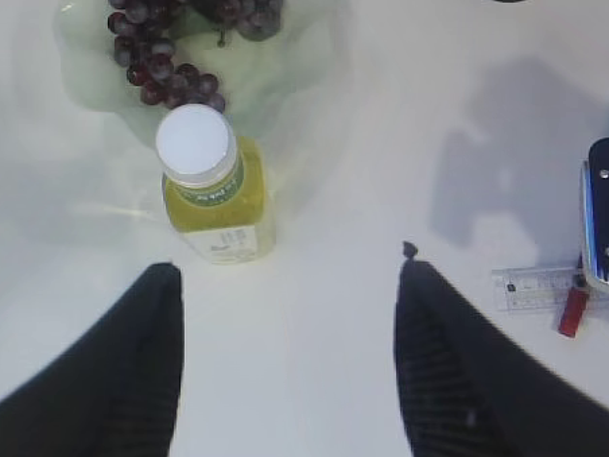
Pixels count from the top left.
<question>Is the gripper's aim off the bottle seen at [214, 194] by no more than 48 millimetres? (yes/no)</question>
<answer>no</answer>
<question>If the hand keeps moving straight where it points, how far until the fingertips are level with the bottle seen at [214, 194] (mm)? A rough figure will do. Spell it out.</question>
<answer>two hundred twenty-five millimetres</answer>
